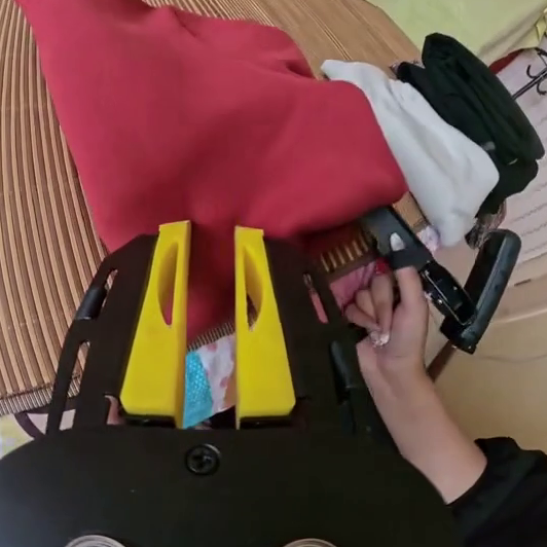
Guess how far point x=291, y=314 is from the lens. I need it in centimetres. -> approx. 8.9 centimetres
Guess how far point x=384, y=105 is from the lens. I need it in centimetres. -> approx. 38.2 centimetres
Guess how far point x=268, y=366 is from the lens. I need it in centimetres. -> approx. 7.5 centimetres
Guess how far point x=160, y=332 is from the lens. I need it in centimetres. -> approx. 7.6 centimetres
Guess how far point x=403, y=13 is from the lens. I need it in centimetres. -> approx. 132.9 centimetres
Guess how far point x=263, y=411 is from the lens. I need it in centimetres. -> approx. 6.7 centimetres
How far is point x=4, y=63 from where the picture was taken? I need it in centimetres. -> approx. 13.9 centimetres
